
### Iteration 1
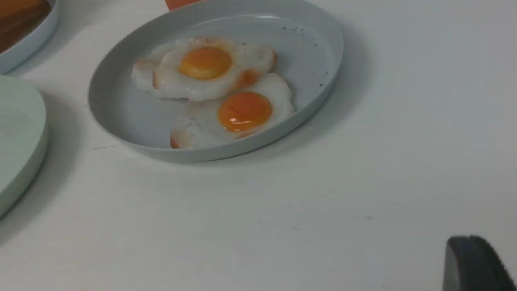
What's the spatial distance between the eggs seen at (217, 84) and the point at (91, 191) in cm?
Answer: 11 cm.
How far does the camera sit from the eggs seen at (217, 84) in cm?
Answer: 38 cm.
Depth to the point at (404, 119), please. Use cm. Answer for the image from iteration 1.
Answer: 34 cm.
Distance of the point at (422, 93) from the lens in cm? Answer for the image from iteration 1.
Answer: 35 cm.

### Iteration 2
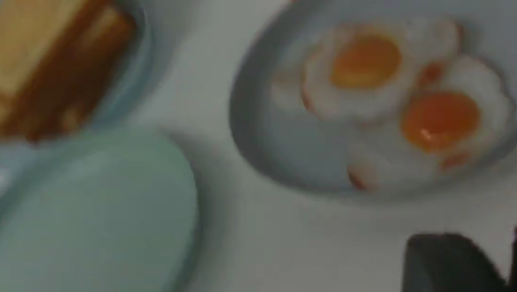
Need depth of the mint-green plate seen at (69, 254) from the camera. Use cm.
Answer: 52 cm.
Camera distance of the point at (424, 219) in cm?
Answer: 42 cm.
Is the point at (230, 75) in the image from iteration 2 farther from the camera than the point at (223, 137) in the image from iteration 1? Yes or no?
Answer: Yes.
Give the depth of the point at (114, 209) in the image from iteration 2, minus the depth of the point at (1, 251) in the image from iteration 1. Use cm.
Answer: 19 cm.
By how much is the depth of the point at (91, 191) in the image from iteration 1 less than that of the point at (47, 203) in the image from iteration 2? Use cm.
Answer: 20 cm.
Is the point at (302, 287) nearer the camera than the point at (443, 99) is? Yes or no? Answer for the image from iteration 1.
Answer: Yes.
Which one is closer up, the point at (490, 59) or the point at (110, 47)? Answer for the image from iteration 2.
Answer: The point at (490, 59).
